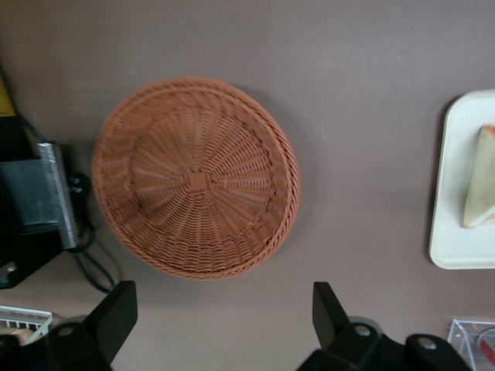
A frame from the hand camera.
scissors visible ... No.
